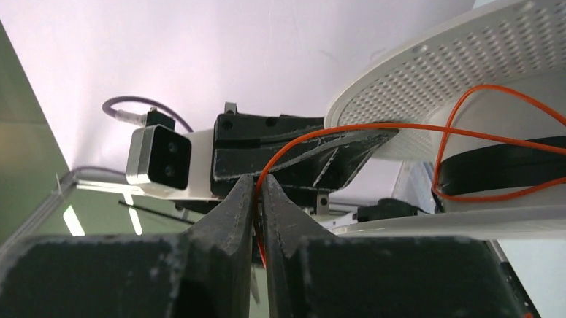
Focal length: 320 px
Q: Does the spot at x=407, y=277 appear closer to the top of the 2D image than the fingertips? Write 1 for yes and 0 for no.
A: 0
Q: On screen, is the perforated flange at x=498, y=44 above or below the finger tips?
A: above
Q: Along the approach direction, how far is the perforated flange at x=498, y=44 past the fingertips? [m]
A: approx. 0.018 m
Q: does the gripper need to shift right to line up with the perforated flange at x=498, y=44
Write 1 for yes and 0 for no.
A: 1
